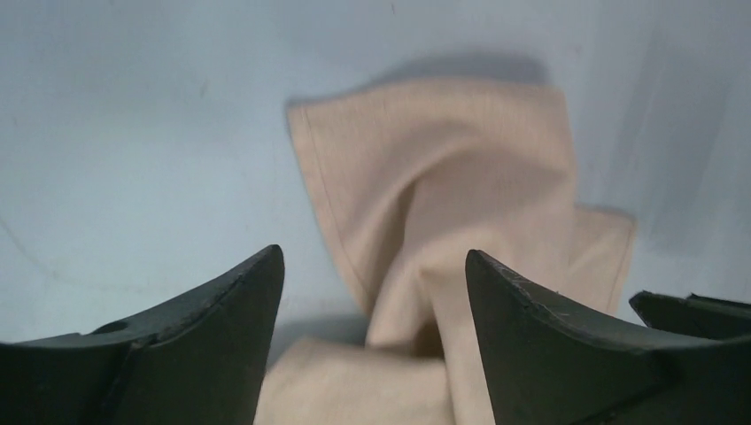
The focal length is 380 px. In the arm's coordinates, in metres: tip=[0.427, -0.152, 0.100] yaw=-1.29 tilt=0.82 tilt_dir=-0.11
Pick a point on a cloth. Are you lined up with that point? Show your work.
Cloth: at (437, 155)
Spot straight below the gripper: (320, 225)
Offset right in the image ≈ 0.076 m
Offset up in the image ≈ 0.042 m
Image right, in the arm's axes = (cos(yaw), sin(yaw)) = (cos(-1.29), sin(-1.29)) = (0.277, -0.961)
Image up, in the arm's axes = (-sin(yaw), cos(yaw)) = (0.961, 0.277)
Move = offset right · image right + offset up · image up = 0.076 · (0.277, -0.961) + 0.042 · (0.961, 0.277) = (0.061, -0.061) m
Target = tip + move = (0.427, -0.152) + (0.061, -0.061) = (0.488, -0.213) m
Distance to move = √(0.061² + (-0.061)²) = 0.086 m
Lined up (within 0.02 m)? 0.086 ≥ 0.02, so no
